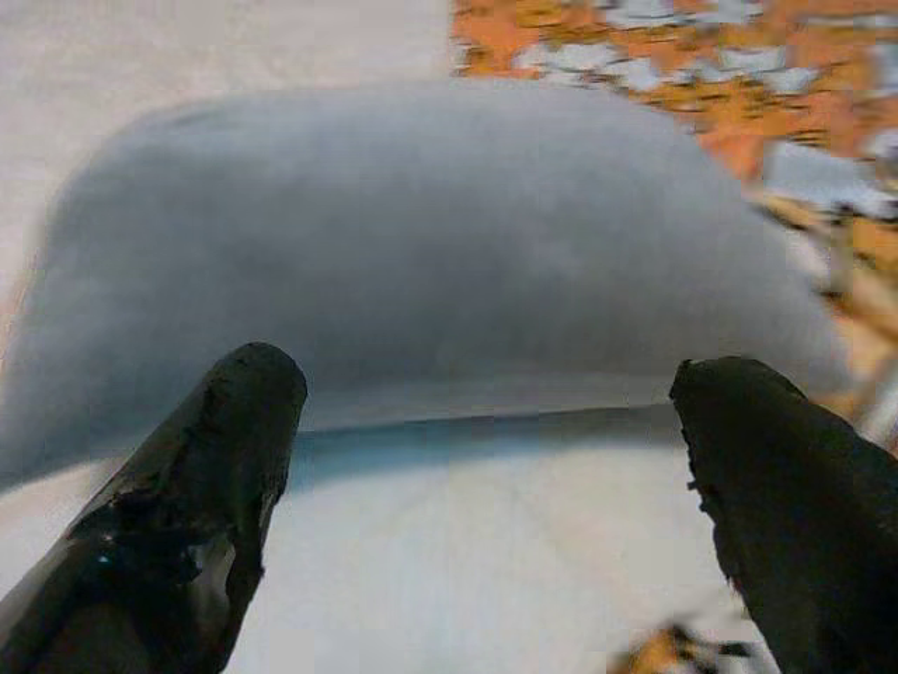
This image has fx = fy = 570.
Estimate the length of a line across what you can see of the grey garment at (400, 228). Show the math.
Real span ≈ 15.3 cm
Endpoints: (384, 87), (422, 417)
Apparent span = √((422 − 384)² + (417 − 87)²) = 332 px
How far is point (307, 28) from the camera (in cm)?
74.5
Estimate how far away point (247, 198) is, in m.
0.217
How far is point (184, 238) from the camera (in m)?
0.212
